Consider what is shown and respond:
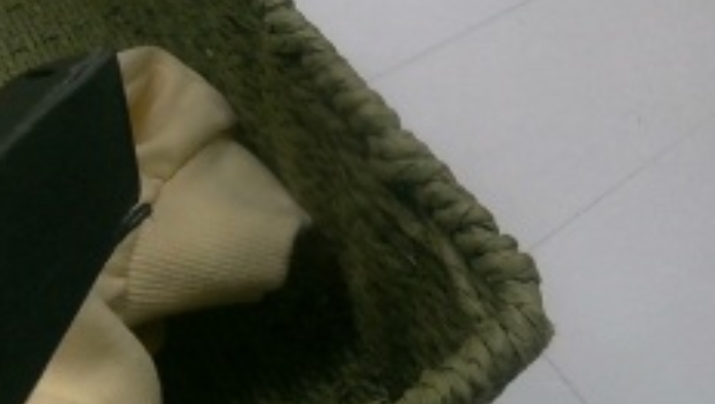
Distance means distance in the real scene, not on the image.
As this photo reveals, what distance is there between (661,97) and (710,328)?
9.8 centimetres

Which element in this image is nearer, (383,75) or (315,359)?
(315,359)

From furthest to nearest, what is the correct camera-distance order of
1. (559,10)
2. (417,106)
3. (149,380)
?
(559,10) > (417,106) > (149,380)

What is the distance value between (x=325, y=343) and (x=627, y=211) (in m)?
0.119

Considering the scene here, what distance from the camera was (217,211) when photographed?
163mm

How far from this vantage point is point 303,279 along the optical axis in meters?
0.215

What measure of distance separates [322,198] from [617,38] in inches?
7.56

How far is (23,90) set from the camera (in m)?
0.078

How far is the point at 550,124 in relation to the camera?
0.842ft

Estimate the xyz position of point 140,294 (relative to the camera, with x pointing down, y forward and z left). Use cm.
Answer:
(2.1, 15.7, 4.9)

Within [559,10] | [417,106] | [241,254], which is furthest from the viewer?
[559,10]

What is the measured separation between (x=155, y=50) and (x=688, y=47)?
22.6 centimetres

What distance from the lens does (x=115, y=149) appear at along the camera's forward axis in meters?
0.086

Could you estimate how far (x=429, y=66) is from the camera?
0.881ft

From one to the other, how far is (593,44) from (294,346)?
7.06 inches

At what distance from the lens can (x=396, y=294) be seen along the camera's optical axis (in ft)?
0.457

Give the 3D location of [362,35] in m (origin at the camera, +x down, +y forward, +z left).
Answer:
(-0.070, 0.275, -0.002)

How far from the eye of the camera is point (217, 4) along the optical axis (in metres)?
0.143

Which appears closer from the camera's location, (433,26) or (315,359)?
(315,359)

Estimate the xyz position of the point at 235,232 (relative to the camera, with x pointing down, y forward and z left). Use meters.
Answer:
(0.007, 0.159, 0.028)

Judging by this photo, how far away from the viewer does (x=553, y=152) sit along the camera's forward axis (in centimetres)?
25.0

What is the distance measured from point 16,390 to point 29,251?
0.046 feet
